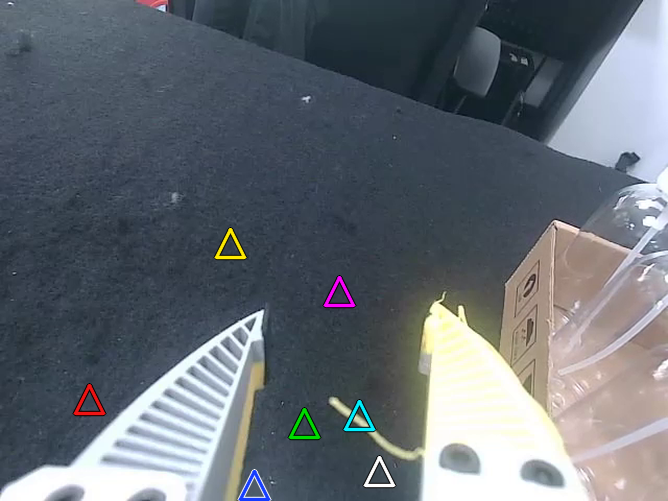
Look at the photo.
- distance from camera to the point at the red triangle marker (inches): 8
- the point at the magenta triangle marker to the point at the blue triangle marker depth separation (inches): 3
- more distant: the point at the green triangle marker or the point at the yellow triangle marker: point at the yellow triangle marker
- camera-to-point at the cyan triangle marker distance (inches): 9
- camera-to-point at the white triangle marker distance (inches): 8
